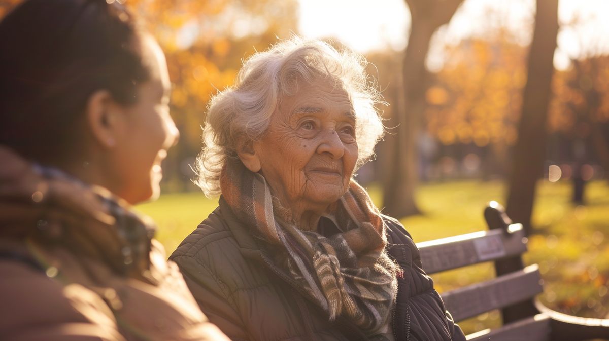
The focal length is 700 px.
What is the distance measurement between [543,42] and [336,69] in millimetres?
7603

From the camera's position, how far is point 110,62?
1.42m

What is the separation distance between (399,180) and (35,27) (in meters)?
15.6

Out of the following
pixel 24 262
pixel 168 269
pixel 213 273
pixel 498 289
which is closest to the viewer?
pixel 24 262

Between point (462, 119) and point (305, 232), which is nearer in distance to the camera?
point (305, 232)

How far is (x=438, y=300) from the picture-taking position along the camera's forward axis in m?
3.28

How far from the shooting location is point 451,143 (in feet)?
213

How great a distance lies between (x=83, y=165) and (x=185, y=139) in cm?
4514

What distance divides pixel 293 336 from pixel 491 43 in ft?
129

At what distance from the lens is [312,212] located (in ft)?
10.7

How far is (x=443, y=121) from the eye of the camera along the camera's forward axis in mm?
47188

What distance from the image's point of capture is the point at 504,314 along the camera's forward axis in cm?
445

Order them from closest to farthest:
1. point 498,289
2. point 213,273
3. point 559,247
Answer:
point 213,273
point 498,289
point 559,247

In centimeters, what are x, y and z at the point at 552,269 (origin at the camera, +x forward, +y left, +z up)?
(927, -329, -132)

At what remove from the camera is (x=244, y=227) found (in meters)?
2.85

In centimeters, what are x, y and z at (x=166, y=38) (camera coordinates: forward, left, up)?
(1327, 262, 251)

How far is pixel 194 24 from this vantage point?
2117 centimetres

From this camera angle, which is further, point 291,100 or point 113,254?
point 291,100

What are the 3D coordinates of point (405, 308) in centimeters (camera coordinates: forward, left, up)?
(301, -44, -59)

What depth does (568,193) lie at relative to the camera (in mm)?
27812

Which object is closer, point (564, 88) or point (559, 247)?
point (559, 247)

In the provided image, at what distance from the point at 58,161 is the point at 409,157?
1596 centimetres

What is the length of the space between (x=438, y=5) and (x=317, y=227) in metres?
11.6
